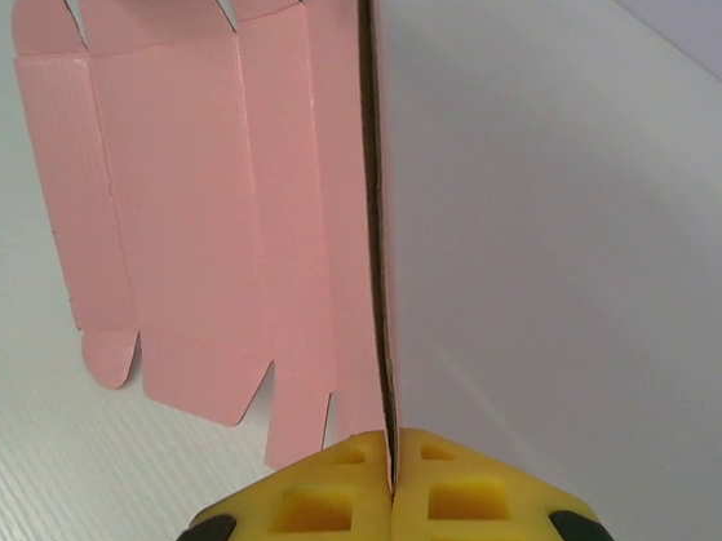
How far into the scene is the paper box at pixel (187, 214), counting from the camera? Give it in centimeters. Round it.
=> 18
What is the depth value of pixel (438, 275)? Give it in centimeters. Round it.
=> 32
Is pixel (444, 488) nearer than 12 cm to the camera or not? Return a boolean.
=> true
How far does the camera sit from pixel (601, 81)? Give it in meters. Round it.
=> 0.41
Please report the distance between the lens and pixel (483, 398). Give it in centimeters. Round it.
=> 29
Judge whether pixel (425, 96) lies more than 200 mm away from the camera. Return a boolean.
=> true
